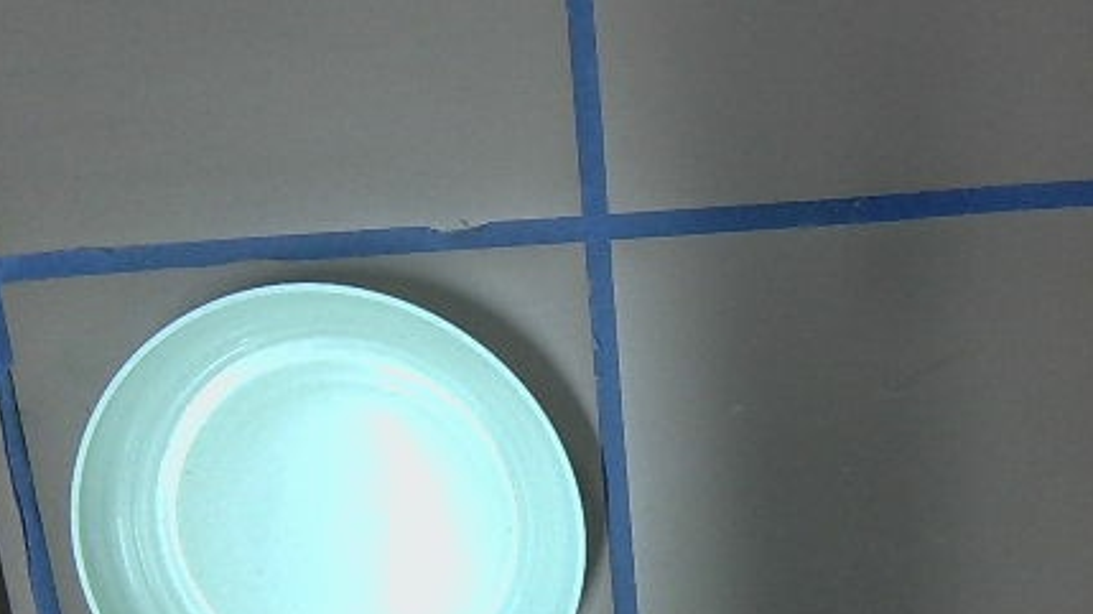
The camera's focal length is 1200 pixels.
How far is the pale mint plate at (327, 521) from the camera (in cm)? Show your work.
Actual span ≈ 19.7 cm
Edges: (76, 564), (578, 488)
Apparent span = √((578 − 76)² + (564 − 488)²) = 508 px
Distance = focal length × actual span ÷ apparent span = 1200 × 19.7 ÷ 508 = 46.5 cm
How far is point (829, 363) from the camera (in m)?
0.463
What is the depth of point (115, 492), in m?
0.461
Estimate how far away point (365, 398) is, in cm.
46.2
